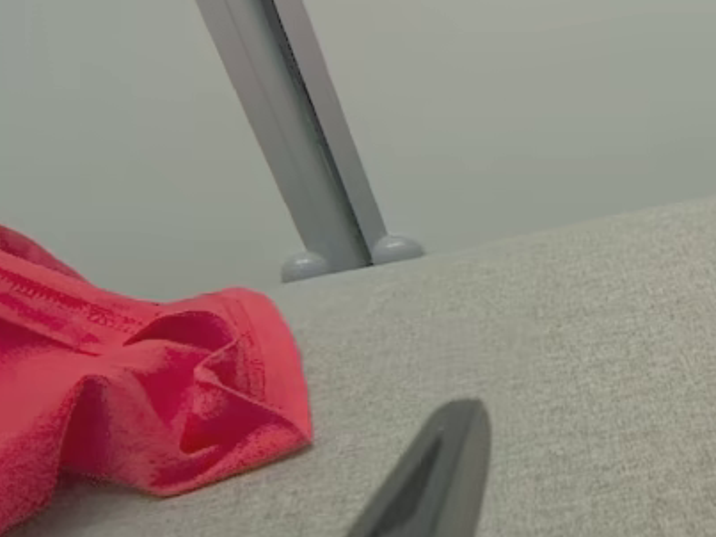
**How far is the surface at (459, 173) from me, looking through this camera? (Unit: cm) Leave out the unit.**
67.7

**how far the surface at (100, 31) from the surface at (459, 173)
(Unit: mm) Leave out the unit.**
247

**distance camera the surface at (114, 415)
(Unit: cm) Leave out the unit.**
24.8

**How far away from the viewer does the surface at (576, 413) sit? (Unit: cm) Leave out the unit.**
22.6

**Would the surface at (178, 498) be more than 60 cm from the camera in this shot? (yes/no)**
no

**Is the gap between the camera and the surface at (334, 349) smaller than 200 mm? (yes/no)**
no

